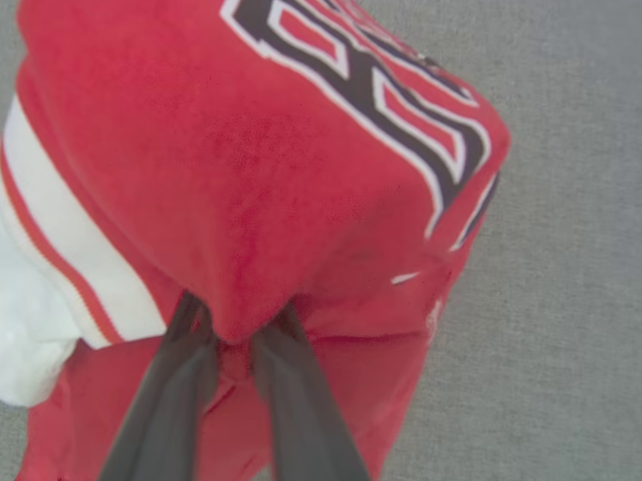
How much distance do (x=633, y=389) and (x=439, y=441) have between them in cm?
8.5

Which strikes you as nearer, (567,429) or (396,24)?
(567,429)

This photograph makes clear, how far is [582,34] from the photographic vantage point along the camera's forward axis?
0.223m

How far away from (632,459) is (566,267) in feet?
0.271

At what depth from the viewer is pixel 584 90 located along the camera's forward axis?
215 millimetres

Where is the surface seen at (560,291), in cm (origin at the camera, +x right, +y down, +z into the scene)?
(10.1, 2.2, 19.3)

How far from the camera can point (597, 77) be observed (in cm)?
21.7

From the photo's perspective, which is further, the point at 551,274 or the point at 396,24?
the point at 396,24

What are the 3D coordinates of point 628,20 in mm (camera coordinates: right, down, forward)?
(155, -112, 229)

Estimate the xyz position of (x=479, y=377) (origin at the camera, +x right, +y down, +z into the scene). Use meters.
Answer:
(0.065, 0.057, 0.184)

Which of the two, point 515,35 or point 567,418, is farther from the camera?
point 515,35

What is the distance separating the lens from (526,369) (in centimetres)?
18.6

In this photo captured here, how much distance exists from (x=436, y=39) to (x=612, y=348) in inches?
6.29

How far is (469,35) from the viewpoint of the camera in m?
0.216

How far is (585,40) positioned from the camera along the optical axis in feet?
0.730

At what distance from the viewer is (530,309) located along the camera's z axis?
0.190 m

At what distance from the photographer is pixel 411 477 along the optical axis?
17.5 cm

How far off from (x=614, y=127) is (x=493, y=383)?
0.433ft

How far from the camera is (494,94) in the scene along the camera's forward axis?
0.209m

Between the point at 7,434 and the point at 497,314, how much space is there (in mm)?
223

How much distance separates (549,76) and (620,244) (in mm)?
84
